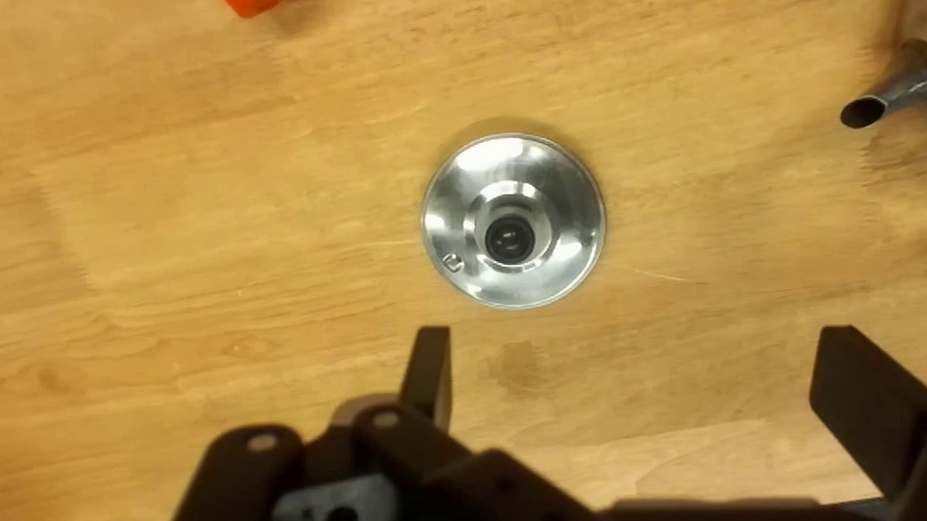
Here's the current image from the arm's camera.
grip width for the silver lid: 0.095 m
